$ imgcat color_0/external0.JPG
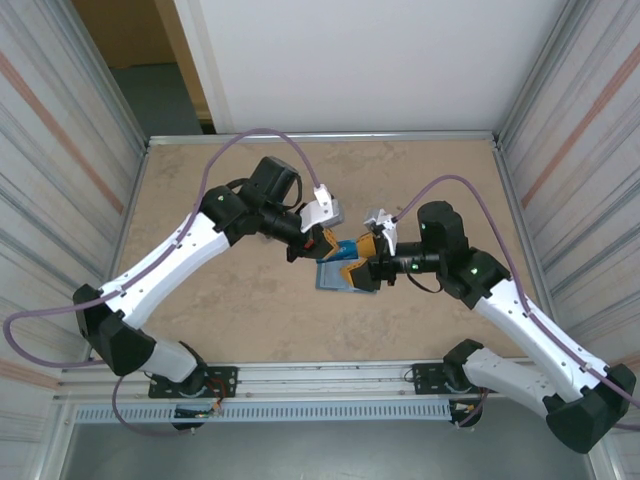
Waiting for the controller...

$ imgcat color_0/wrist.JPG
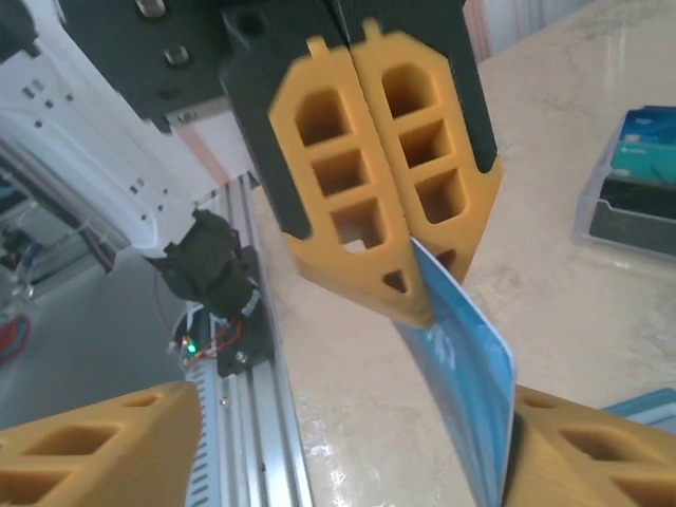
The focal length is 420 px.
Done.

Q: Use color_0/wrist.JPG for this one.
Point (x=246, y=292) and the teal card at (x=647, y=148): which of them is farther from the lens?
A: point (x=246, y=292)
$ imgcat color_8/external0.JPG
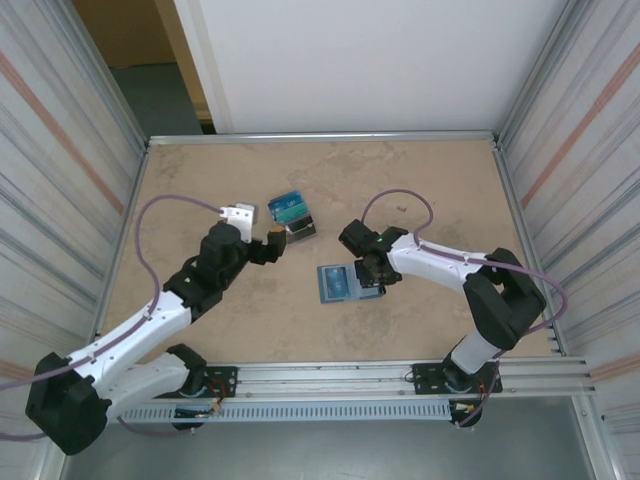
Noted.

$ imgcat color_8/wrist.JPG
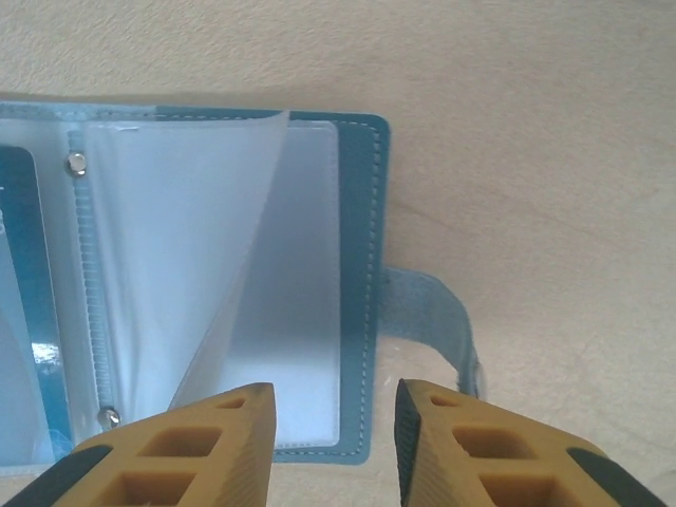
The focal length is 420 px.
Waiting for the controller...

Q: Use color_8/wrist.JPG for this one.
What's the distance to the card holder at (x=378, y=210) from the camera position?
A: approx. 11.2 centimetres
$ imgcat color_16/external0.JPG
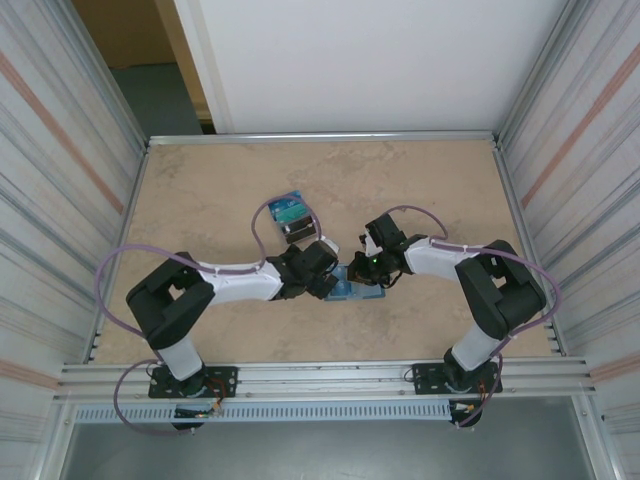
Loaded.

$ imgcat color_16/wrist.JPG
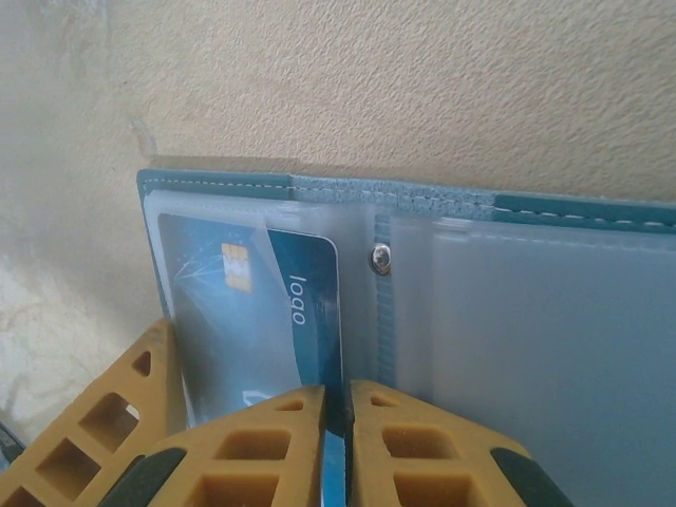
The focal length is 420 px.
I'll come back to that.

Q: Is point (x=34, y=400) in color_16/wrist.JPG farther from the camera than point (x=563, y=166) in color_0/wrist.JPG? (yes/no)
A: no
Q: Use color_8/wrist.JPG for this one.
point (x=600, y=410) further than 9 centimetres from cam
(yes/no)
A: yes
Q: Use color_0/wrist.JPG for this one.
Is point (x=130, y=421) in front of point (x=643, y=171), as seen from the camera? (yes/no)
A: yes
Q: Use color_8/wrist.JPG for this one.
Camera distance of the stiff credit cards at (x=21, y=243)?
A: approx. 10.3 centimetres
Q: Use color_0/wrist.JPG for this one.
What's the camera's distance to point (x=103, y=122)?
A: approx. 36.4 centimetres
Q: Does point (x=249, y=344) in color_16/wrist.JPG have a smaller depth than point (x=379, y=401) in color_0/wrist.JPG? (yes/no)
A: yes
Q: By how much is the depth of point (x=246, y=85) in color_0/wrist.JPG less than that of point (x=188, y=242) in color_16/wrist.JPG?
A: 2.3 centimetres
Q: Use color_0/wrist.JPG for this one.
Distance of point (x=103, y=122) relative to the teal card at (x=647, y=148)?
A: approx. 48.5 centimetres
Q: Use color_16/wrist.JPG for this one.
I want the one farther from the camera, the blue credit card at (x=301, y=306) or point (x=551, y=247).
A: the blue credit card at (x=301, y=306)
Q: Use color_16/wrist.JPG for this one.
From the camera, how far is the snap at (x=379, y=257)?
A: approx. 7.9 centimetres
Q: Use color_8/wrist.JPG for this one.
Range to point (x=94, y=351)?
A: approx. 11.5 centimetres
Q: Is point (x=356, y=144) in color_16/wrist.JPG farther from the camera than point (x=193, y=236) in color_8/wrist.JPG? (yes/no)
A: no
